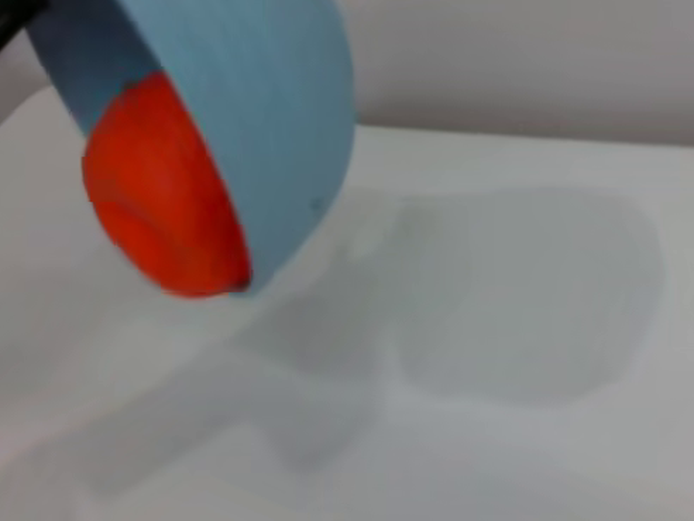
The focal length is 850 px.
### Point (x=136, y=499) nearer to the lens than point (x=9, y=137)? Reply YES or NO.
YES

### Depth of point (x=604, y=194) from the viewer in centimetres?
Looks like 44.9 centimeters.

### Is the separation between point (x=189, y=435) and the camera under 65 centimeters? Reply YES or NO.
YES

### I need the actual distance from point (x=189, y=435) to point (x=171, y=506), not the on-screen one. Give it in centimetres.
I'd say 4.0 centimeters.

